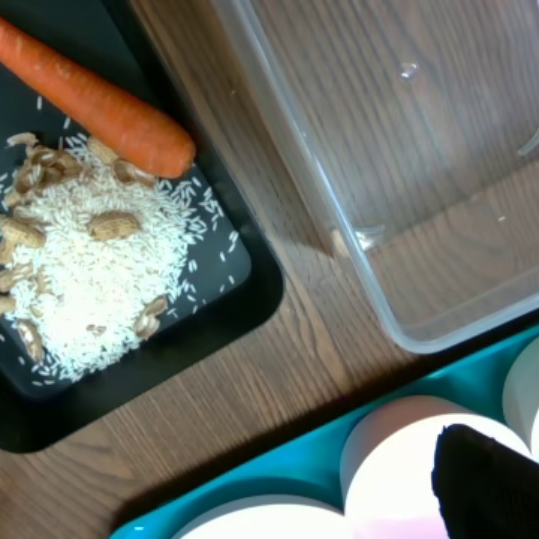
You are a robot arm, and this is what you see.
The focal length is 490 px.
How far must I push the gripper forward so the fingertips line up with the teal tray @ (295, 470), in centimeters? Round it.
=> It's 17 cm.
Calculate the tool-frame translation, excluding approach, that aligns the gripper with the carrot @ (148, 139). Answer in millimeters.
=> Go 27 mm to the left and 25 mm up.
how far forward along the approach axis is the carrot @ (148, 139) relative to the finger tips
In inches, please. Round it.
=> Looks like 7 in.
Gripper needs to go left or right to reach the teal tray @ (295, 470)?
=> Easy: right.
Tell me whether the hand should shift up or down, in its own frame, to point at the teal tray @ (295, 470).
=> You'd move down.
